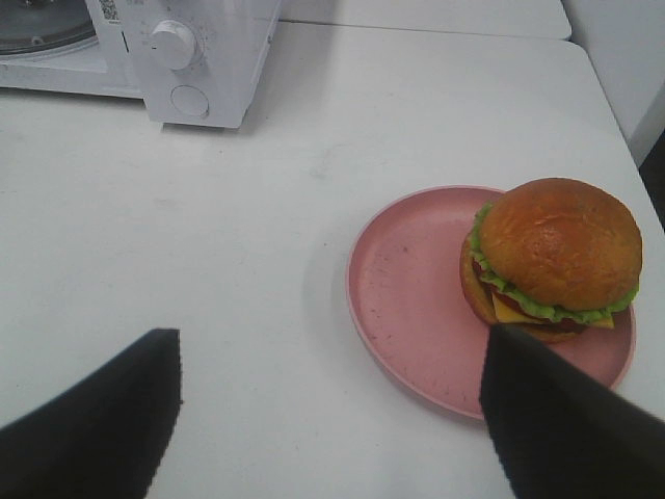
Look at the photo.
Check which of the spot at (x=232, y=266) and the spot at (x=659, y=211) is farther from the camera. Format: JSON
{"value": "spot at (x=659, y=211)"}
If I'm looking through this camera, how far away is the spot at (x=510, y=342)? Use meters. Format: JSON
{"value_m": 0.107}
If I'm looking through this camera, how far away is the spot at (x=613, y=232)? Use meters. Format: JSON
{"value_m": 0.346}
Tell me how far into the scene the spot at (x=414, y=189) sits, measured from the camera. Use meters. Format: JSON
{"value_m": 0.497}
At what distance from the camera does the spot at (x=607, y=160) appear? Use meters. Format: JSON
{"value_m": 0.538}
Checking: how far is the spot at (x=8, y=343) from my camera right now? Use meters. Format: JSON
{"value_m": 0.383}
